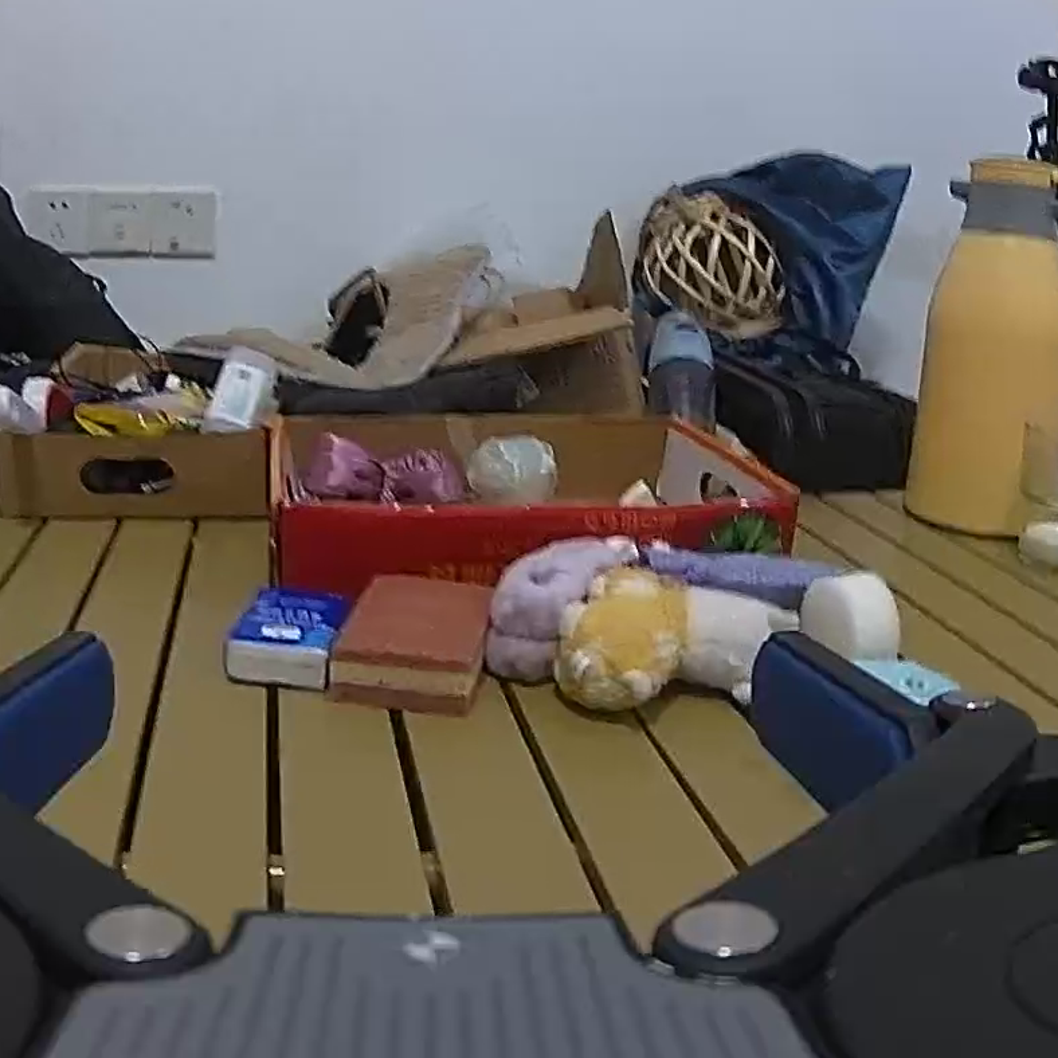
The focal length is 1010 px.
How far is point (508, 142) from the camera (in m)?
1.314
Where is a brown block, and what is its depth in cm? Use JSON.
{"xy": [418, 641], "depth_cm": 47.6}
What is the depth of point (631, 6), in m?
1.303
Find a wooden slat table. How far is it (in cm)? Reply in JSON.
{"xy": [206, 783], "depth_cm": 39.5}
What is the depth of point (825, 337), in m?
1.203
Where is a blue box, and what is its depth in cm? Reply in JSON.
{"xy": [289, 633], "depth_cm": 48.6}
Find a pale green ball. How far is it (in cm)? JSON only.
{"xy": [512, 466], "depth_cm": 73.5}
